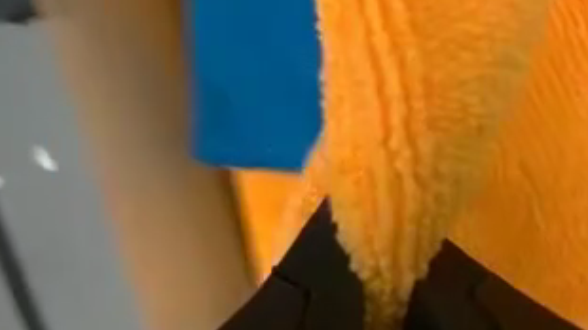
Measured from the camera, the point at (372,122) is 8.9 centimetres away.
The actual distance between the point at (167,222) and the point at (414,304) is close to 13.5 centimetres.
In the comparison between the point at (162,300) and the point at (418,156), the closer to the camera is the point at (418,156).
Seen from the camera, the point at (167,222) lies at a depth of 19.6 centimetres.
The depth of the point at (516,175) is 13.8 centimetres.
